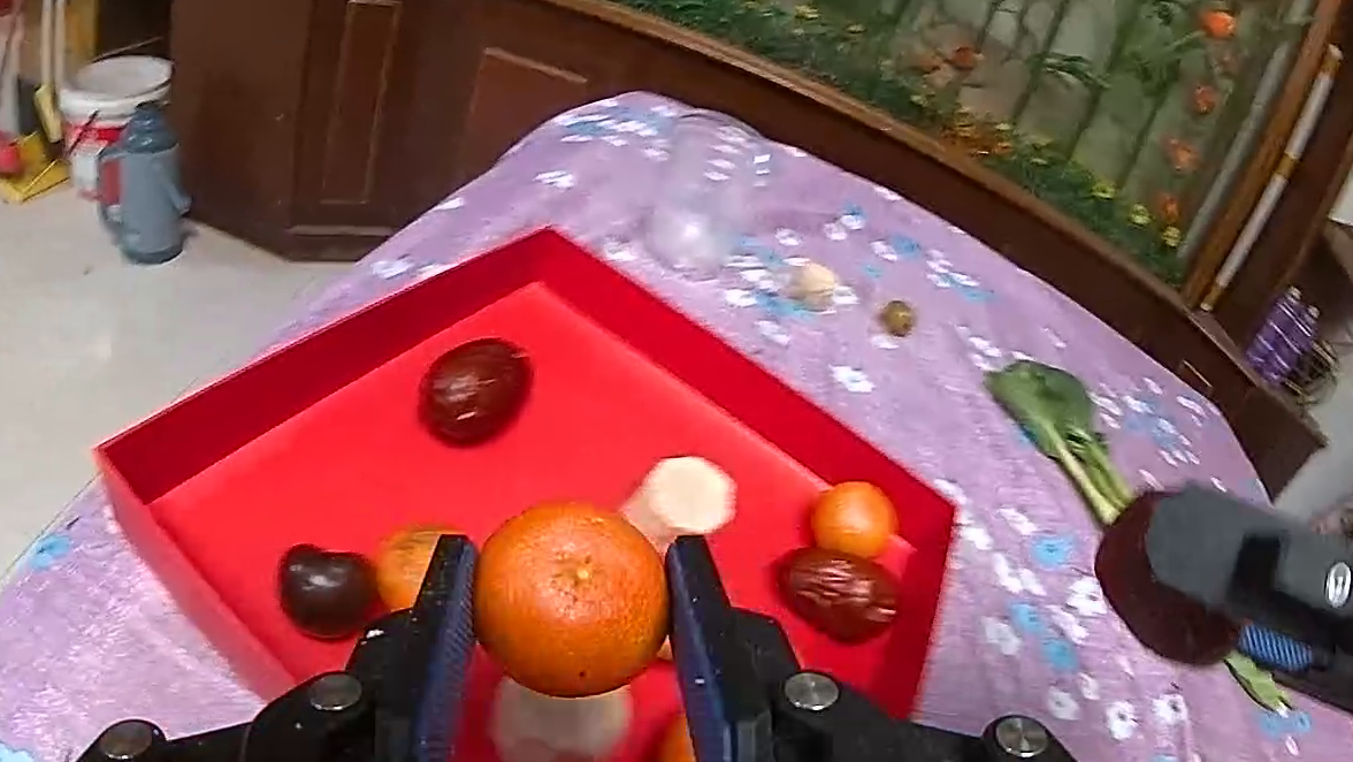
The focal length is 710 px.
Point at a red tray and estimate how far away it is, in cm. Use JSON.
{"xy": [310, 444], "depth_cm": 23.4}
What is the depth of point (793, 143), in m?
1.27
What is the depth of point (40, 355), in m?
1.13
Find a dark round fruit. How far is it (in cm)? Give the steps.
Pixel: (475, 387)
Edge pixels: (431, 433), (517, 347)
Apparent size = sqrt((517 - 431)^2 + (433 - 347)^2) = 122 px
True size ≈ 4.6 cm
Depth = focal length * true size / apparent size = 710 * 4.6 / 122 = 26.8 cm
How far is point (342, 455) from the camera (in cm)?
23.6
